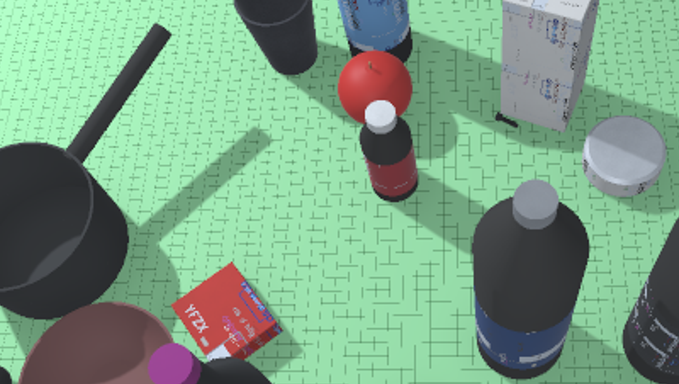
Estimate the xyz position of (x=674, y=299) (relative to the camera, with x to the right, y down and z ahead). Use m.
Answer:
(0.257, 0.082, 0.605)

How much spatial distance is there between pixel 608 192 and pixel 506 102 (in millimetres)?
151

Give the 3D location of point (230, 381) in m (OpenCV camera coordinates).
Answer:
(-0.080, 0.140, 0.603)

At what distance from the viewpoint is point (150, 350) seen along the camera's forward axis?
33.88 inches

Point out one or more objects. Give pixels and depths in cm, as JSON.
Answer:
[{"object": "box", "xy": [549, 34], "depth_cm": 77.7}]

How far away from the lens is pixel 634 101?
0.913 meters

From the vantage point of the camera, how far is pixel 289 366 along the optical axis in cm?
83.9

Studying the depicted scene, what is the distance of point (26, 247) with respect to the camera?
95.2cm

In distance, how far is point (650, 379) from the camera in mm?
766

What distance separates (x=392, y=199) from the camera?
0.900m

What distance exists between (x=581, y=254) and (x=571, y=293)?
3.5cm

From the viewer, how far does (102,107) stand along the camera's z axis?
0.895 metres

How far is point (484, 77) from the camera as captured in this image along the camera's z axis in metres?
0.960
